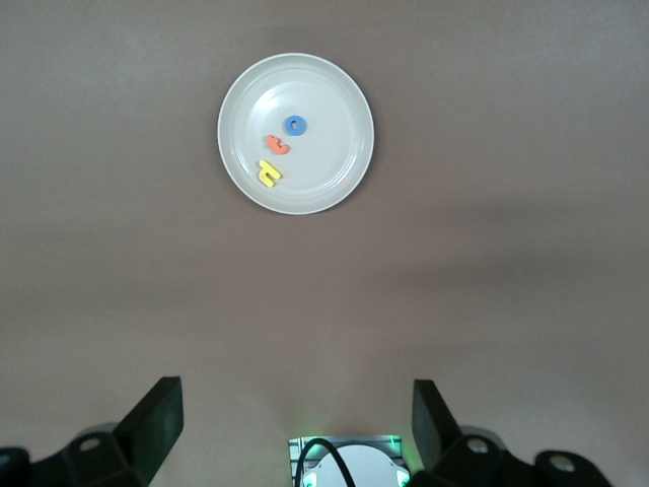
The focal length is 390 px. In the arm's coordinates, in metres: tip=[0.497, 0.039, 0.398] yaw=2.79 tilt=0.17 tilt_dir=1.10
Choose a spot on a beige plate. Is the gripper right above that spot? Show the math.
Beige plate: at (325, 194)
Going straight down, the gripper lands at: (321, 208)
Error right in the picture ≈ 0.005 m
Error up in the picture ≈ 0.018 m
Picture right, in the arm's axes = (cos(yaw), sin(yaw)) = (cos(2.79), sin(2.79)) = (-0.939, 0.344)
Picture up, in the arm's axes = (-sin(yaw), cos(yaw)) = (-0.344, -0.939)
Move = error right · picture right + error up · picture up = 0.005 · (-0.939, 0.344) + 0.018 · (-0.344, -0.939) = (-0.011, -0.015) m
Target = tip + move = (0.497, 0.039) + (-0.011, -0.015) = (0.486, 0.024) m
Distance to move = √((-0.011)² + (-0.015)²) = 0.019 m
Lined up (within 0.02 m)? 0.019 < 0.02, so yes
